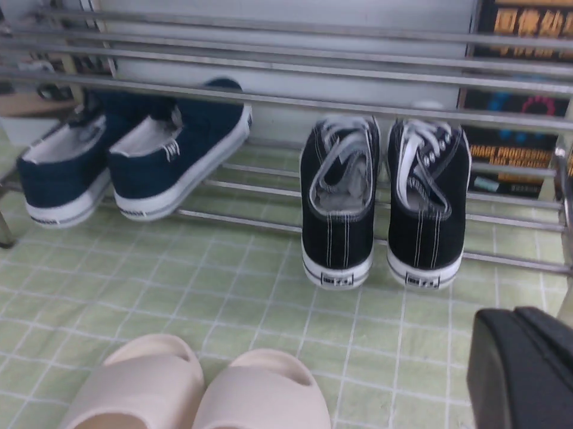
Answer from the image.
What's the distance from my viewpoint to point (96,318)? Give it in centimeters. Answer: Depth: 59.2 centimeters.
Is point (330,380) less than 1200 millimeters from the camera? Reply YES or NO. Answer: YES.
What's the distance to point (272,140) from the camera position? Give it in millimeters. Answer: Depth: 810 millimeters.
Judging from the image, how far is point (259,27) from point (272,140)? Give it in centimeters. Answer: Close to 19.8 centimeters.
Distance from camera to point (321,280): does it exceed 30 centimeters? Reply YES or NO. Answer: YES.
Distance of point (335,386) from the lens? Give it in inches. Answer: Its depth is about 19.9 inches.
